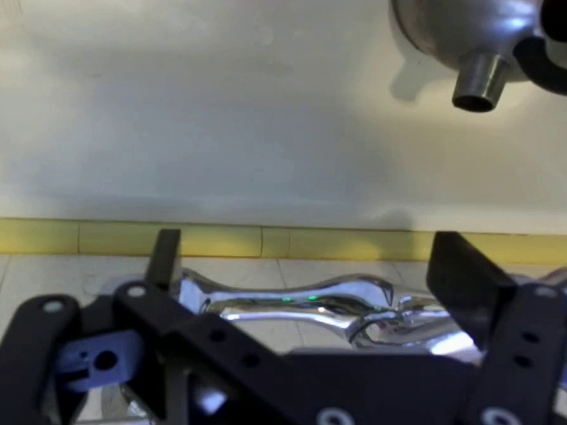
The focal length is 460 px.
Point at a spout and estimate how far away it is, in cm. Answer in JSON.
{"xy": [483, 67], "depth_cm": 37.6}
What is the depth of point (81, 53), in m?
0.438
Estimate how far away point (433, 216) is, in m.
0.442
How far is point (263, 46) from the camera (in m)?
0.455
